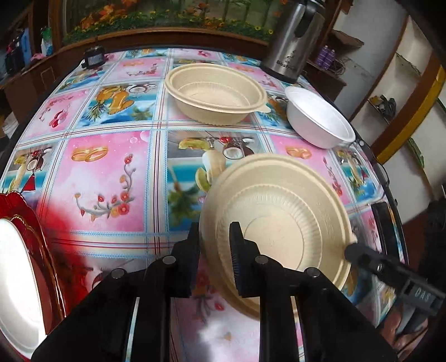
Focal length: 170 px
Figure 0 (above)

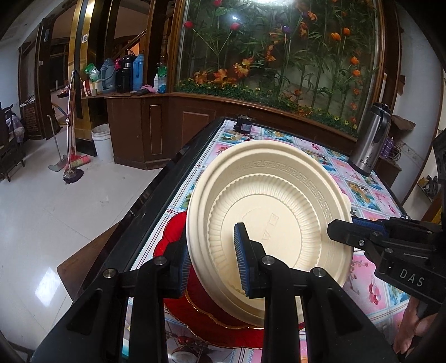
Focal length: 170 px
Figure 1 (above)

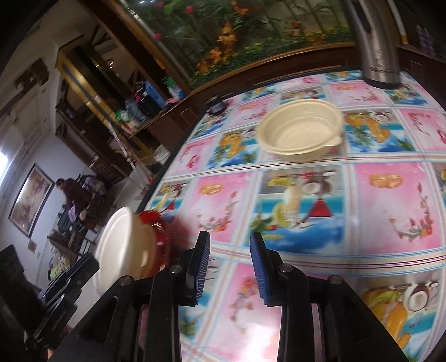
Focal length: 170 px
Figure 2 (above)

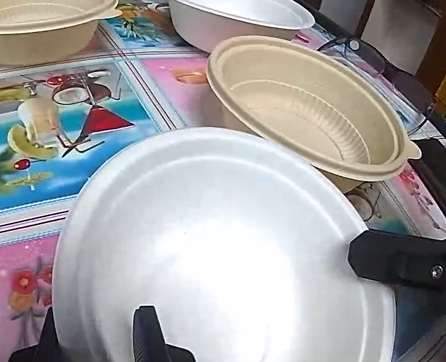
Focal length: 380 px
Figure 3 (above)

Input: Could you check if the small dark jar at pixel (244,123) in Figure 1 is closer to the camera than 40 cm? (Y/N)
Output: N.
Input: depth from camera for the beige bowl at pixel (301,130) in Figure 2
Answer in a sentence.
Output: The range from the camera to the beige bowl at pixel (301,130) in Figure 2 is 28.5 cm.
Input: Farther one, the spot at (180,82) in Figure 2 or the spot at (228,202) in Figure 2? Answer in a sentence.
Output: Between the spot at (180,82) in Figure 2 and the spot at (228,202) in Figure 2, the one lying at greater depth is the spot at (180,82) in Figure 2.
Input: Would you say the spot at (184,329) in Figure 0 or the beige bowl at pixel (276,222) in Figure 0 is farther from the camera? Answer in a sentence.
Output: Of the pair the spot at (184,329) in Figure 0 and the beige bowl at pixel (276,222) in Figure 0, the one farther out is the beige bowl at pixel (276,222) in Figure 0.
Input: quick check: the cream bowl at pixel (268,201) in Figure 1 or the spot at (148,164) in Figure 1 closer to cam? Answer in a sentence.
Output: Between the cream bowl at pixel (268,201) in Figure 1 and the spot at (148,164) in Figure 1, the one closer to the camera is the cream bowl at pixel (268,201) in Figure 1.
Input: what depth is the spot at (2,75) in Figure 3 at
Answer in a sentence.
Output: The picture puts the spot at (2,75) in Figure 3 at a depth of 24.2 cm.
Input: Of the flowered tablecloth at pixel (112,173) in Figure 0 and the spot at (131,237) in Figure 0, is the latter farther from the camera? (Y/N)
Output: N.
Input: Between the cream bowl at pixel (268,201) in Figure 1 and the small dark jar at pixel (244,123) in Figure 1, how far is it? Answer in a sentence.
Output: The segment joining the small dark jar at pixel (244,123) in Figure 1 and the cream bowl at pixel (268,201) in Figure 1 has a length of 47.5 cm.
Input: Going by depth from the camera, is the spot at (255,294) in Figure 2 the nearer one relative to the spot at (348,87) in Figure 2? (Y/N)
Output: Y.
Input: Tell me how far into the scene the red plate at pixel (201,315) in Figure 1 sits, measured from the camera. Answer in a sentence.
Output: The estimated depth of the red plate at pixel (201,315) in Figure 1 from the camera is 12.2 cm.
